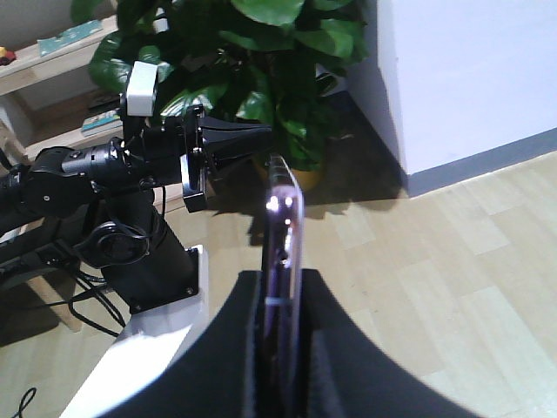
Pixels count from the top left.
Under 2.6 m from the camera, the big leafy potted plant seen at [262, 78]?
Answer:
Yes
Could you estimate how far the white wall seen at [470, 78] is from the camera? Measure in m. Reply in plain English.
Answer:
Depth: 1.34 m.
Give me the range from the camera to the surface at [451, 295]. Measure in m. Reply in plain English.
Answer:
Looks like 1.29 m.
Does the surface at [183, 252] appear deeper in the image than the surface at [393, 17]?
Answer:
No
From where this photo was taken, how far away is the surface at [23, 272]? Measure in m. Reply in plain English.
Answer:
About 0.50 m from the camera.
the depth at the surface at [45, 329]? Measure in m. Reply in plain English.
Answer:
About 1.66 m.
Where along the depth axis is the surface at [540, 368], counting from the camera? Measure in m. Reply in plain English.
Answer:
Around 1.08 m.
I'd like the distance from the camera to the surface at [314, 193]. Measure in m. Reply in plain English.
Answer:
It's 1.78 m away.
